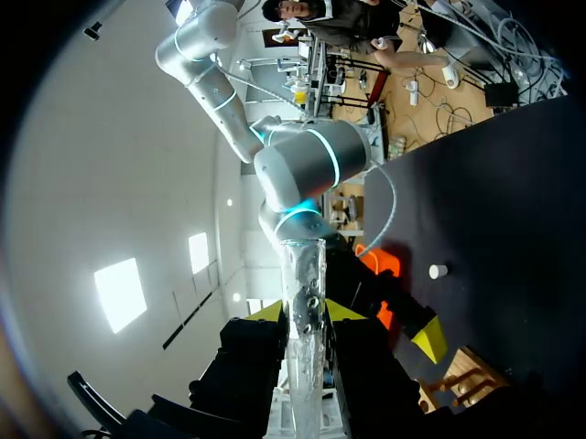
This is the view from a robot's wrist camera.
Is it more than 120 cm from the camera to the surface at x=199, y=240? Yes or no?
Yes.

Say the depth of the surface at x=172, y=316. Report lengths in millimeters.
About 1938 mm.

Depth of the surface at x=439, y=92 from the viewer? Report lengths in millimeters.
About 852 mm.

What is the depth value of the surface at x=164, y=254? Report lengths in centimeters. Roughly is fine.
About 198 cm.

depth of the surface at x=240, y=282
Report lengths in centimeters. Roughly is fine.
About 499 cm.

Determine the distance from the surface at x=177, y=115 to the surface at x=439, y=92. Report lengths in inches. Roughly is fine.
About 118 in.

